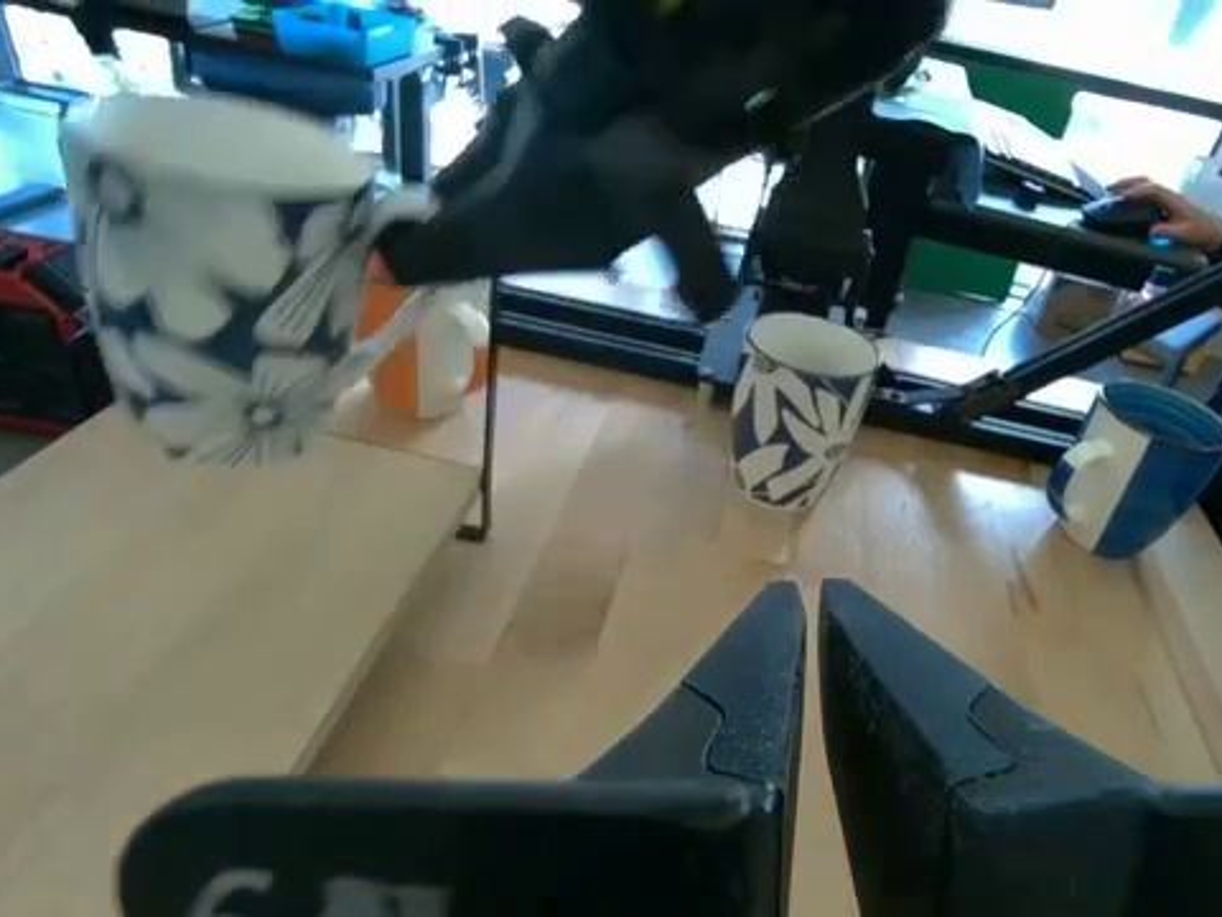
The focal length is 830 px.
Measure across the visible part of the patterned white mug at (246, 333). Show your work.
Actual size ≈ 12.1 cm
Edges: (246, 103), (246, 462)
Size in pixels = 462 − 103 = 359 px
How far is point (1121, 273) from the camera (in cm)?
104.5
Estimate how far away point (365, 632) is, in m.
0.339
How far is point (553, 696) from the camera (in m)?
0.388
